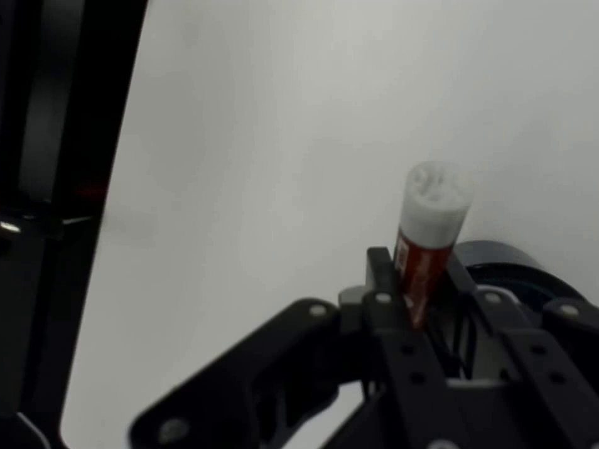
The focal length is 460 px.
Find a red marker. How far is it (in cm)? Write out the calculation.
Location: (437, 193)
Edge pixels: (397, 238), (451, 249)
Size in the image = sqrt((451 - 397)^2 + (249 - 238)^2) = 55 px
Real size: about 1.5 cm
Depth = focal length * real size / size in the image = 460 * 1.5 / 55 = 12.5 cm
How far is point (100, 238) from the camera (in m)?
0.374
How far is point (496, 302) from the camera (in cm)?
12.5
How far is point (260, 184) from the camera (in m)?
0.341
